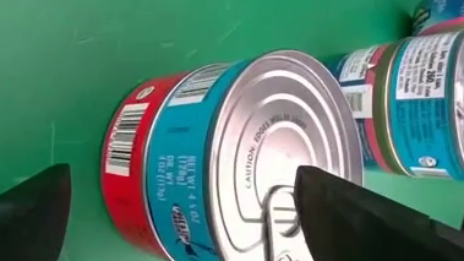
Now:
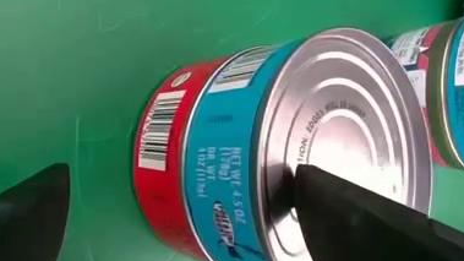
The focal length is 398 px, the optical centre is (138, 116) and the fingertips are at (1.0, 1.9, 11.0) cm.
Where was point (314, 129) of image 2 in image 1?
[260, 139]
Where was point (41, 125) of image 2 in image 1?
[19, 132]
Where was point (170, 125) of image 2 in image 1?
[134, 135]
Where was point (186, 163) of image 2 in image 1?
[147, 170]
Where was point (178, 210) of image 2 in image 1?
[139, 211]
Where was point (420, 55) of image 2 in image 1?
[368, 71]
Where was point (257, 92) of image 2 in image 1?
[210, 106]
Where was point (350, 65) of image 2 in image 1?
[294, 82]
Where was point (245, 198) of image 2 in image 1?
[199, 201]
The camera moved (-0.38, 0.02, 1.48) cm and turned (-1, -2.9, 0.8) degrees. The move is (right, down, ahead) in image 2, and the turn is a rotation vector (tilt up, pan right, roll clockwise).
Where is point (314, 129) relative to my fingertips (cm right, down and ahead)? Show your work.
In image 1: (260, 139)
Lens distortion: small
With the camera's turn undone = (260, 139) rotated by (1, 2.9, -0.8) degrees = (283, 130)
Disparity in x = 283 - 314 = -31 px
Pixels from centre = 283 - 138 = 145 px
Depth = (focal length · move right - pixels from centre · move ahead) / disparity = (398 · (-0.38) - 145 · 1.48) / (-31) = (-151.24 - 214.6) / (-31) = -365.84 / (-31) = 11.8 cm
Right of the camera = (x - centre x) · depth / focal length = (314 - 138) · 11.8 / 398 = 5.2 cm
Down from the camera = (y - centre y) · depth / focal length = (129 - 116) · 11.8 / 398 = 0.4 cm
Offset = (right, down, depth) - fingertips = (5.2, 0.4, 11.8) - (1.0, 1.9, 11.0) = (4.2, -1.5, 0.8) cm
Would closing now pinch that exact spot? maybe
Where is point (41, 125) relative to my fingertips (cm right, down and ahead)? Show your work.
In image 1: (19, 132)
Lens distortion: small
With the camera's turn undone = (19, 132) rotated by (1, 2.9, -0.8) degrees = (41, 126)
Disparity in y = 126 - 125 = 1 px, too small to triangulate
Depth by eye ≈ 13.3 cm
Right of the camera = (x - centre x) · depth / focal length = (41 - 138) · 13.3 / 398 = -3.2 cm
Down from the camera = (y - centre y) · depth / focal length = (125 - 116) · 13.3 / 398 = 0.3 cm
Offset = (right, down, depth) - fingertips = (-3.2, 0.3, 13.3) - (1.0, 1.9, 11.0) = (-4.2, -1.6, 2.3) cm
Would closing now pinch that exact spot? no
